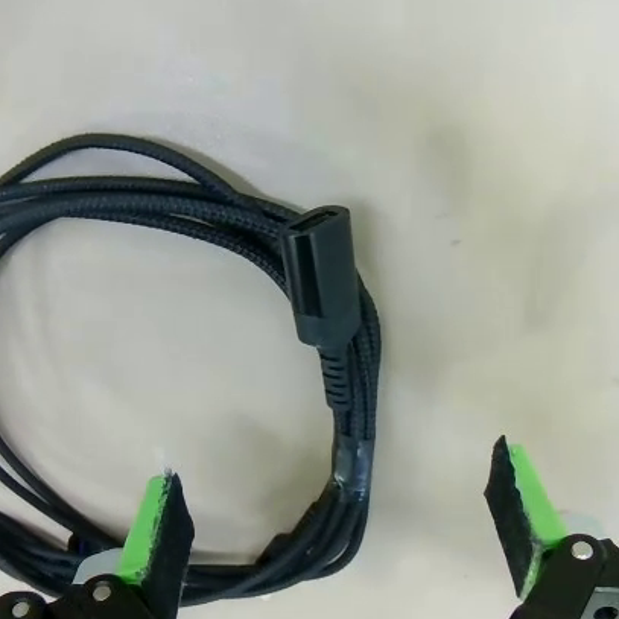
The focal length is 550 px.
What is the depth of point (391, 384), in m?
0.167
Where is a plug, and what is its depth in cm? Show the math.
Position in the image: (320, 272)
Endpoints: (313, 211), (329, 351)
Apparent size = √((329 − 313)² + (351 − 211)²) = 141 px
Real size ≈ 3.4 cm
Depth = focal length × real size / apparent size = 550 × 3.4 / 141 = 13.3 cm
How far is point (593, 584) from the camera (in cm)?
7.9
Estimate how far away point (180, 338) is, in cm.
17.0
